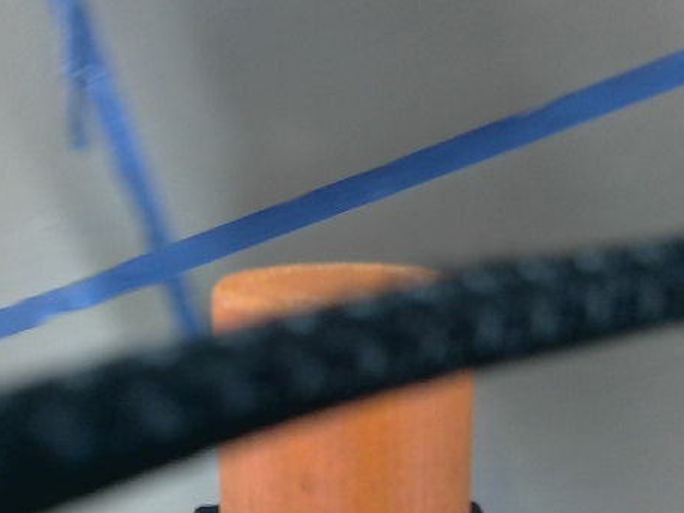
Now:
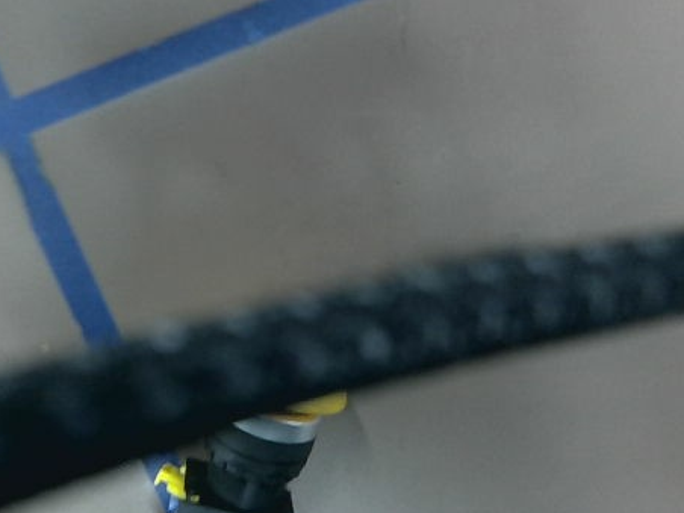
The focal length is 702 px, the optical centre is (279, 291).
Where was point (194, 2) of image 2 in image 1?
[338, 164]
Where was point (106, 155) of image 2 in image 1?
hidden
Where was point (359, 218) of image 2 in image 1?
hidden
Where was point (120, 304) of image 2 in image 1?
hidden
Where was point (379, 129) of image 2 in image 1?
hidden
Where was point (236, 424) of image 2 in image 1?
moved
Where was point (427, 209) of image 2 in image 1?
hidden
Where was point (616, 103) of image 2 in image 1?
out of view
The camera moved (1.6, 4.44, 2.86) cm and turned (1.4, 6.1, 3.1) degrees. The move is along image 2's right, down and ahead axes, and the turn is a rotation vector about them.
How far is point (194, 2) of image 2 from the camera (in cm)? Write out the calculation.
Same point in image 1: (338, 164)
Lens distortion: small
Without the rotation = (338, 164) rotated by (-1.4, -6.1, -3.1) degrees = (257, 181)
Shift in y = 181 − 2 = 179 px
Pixels from centre = 181 − 291 = -110 px
Depth = (focal length × move down − pixels from centre × move ahead) / shift = (702 × 4.44 − (-110) × 2.86) / 179 = (3116.88 − (-314.6)) / 179 = 3431.48 / 179 = 19.2 cm
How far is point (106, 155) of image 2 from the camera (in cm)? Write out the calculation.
Same point in image 1: hidden, so can't triangulate
Estimated depth ≈ 19.6 cm
